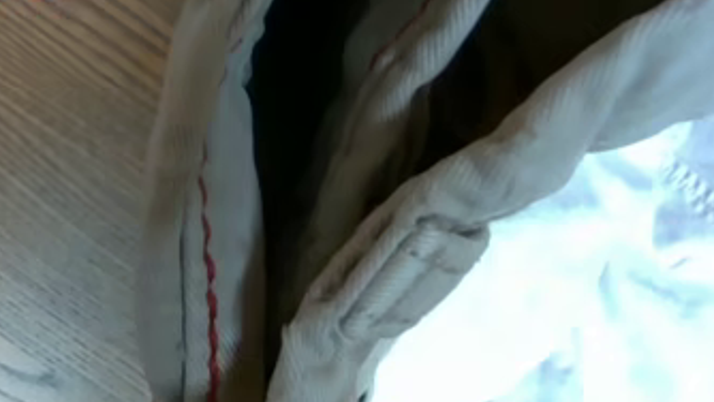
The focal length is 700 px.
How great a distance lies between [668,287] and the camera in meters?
0.318

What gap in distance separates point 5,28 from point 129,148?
0.072 meters

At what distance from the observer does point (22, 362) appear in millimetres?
302

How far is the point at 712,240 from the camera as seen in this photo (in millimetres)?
319

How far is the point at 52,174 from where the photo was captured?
286 mm

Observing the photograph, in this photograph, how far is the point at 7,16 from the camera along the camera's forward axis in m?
0.269

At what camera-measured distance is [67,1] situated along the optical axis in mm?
272

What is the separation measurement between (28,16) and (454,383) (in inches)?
9.18

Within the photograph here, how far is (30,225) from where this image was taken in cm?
28.9

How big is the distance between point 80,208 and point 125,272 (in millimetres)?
35

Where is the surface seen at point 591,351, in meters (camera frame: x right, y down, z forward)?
(0.097, 0.064, 0.313)

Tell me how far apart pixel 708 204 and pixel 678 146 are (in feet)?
0.097

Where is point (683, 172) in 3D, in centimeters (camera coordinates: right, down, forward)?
(13.1, -1.2, 30.8)

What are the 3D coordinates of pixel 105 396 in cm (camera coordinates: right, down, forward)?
(-11.8, 9.2, 31.1)

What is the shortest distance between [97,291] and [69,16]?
0.121 meters

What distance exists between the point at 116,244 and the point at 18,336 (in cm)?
6.5

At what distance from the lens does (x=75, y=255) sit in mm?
295

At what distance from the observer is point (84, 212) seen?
29.2 cm
